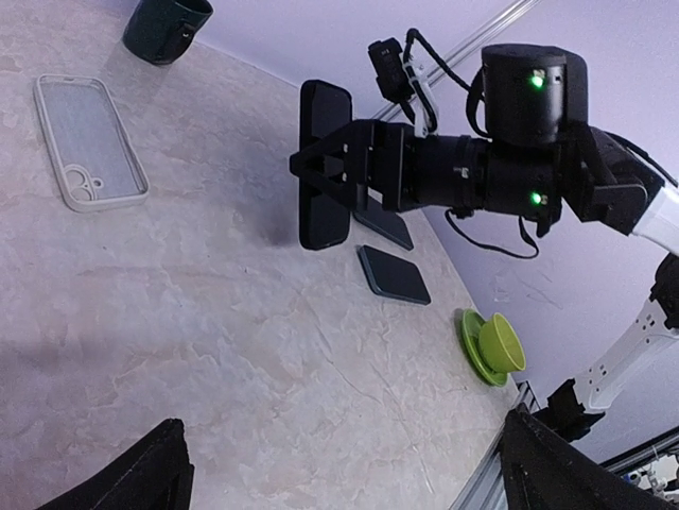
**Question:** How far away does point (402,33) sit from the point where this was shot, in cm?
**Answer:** 70.4 cm

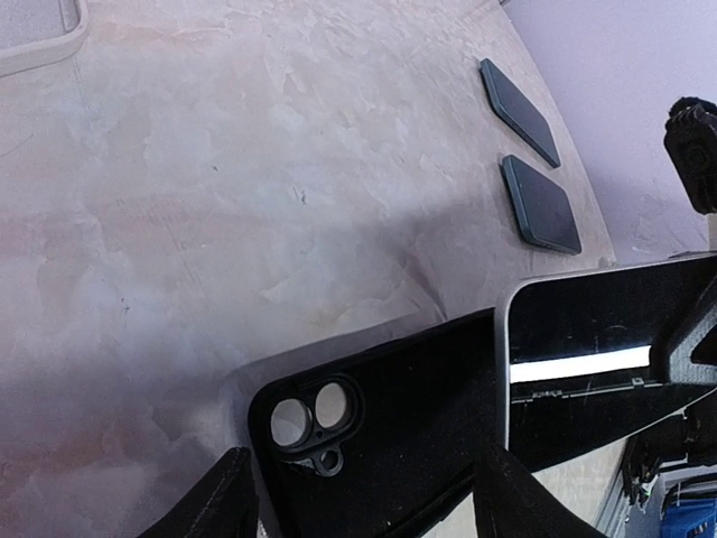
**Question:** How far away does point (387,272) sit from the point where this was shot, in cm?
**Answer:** 17.1 cm

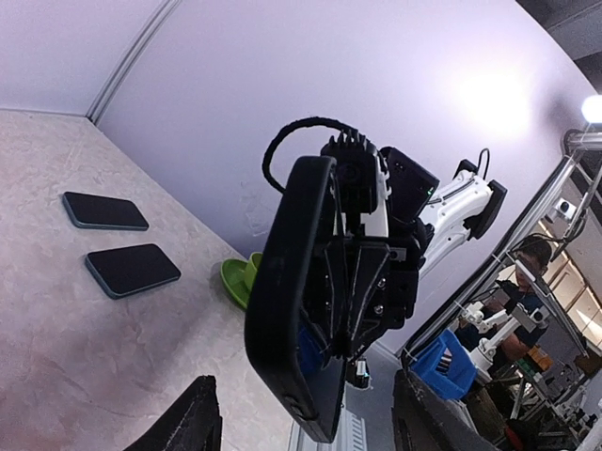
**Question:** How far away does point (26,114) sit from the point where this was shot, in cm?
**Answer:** 46.6 cm

